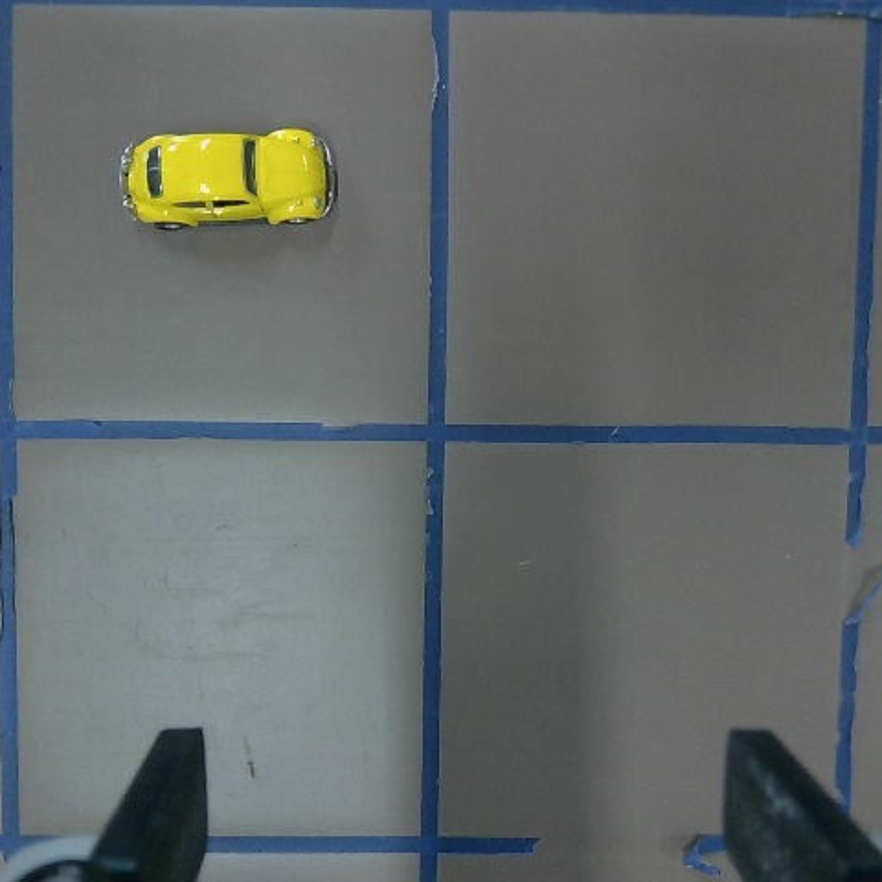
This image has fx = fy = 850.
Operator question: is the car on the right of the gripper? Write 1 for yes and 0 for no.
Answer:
0
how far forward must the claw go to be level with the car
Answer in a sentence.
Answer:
That'd be 11.7 in.
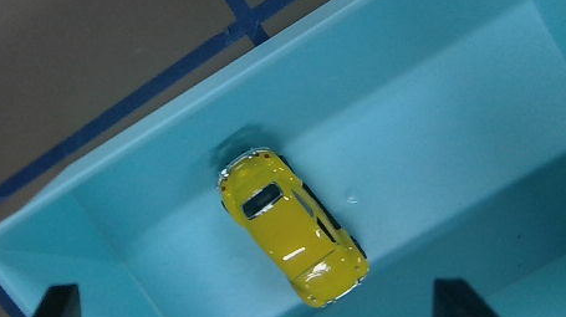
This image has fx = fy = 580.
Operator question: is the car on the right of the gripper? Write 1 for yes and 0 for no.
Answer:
1
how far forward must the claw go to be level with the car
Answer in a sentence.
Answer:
That'd be 6.9 in.
